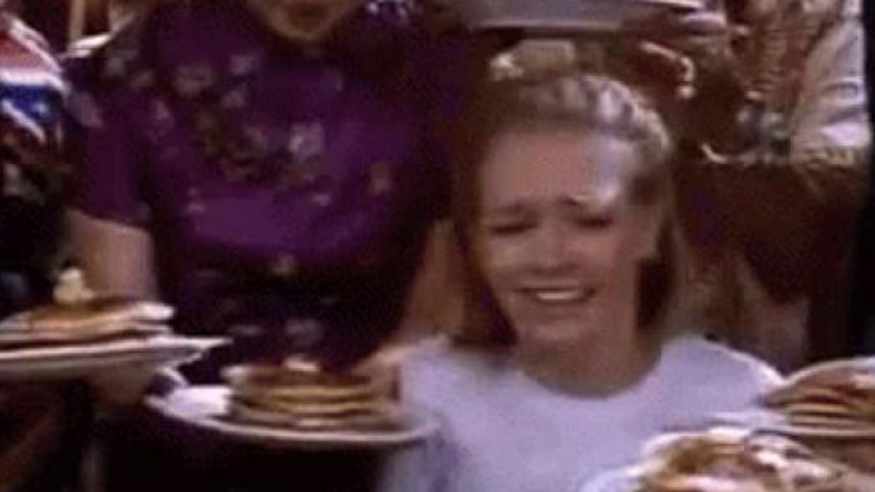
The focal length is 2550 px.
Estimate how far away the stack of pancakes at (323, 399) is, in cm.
197.4
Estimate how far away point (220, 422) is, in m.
2.000
